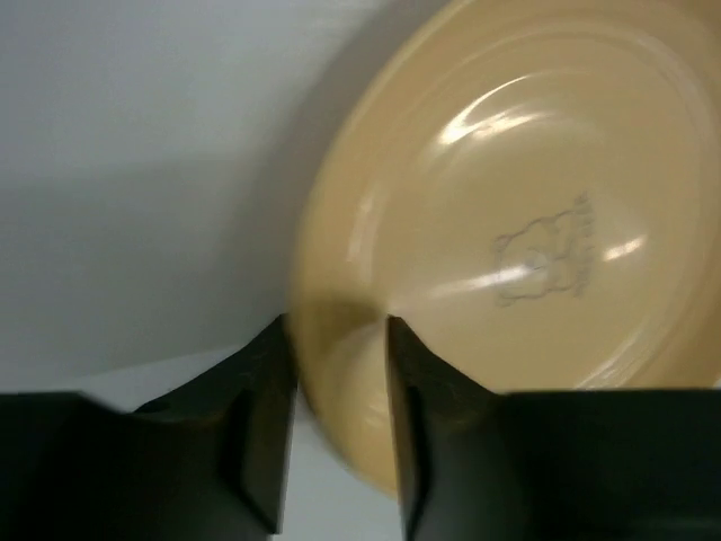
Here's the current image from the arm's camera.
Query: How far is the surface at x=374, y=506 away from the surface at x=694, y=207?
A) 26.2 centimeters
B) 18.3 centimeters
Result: B) 18.3 centimeters
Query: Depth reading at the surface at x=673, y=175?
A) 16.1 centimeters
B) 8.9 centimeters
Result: A) 16.1 centimeters
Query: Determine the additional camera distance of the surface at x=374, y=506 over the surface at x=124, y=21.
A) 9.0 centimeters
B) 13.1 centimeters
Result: A) 9.0 centimeters
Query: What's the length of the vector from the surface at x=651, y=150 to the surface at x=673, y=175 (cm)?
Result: 1.5 centimeters
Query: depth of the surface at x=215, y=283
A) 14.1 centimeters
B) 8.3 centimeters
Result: A) 14.1 centimeters
